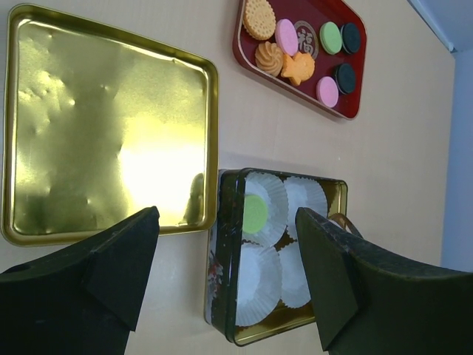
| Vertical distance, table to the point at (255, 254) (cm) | 2.1 |
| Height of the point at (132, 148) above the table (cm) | 0.0 |
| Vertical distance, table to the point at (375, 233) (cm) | 0.0 |
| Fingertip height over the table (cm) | 14.3 |
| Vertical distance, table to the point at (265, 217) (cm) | 1.6 |
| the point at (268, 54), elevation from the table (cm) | 1.6 |
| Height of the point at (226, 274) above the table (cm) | 3.7 |
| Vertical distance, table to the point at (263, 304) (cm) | 2.3 |
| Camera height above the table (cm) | 26.7 |
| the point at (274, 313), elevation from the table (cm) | 2.7 |
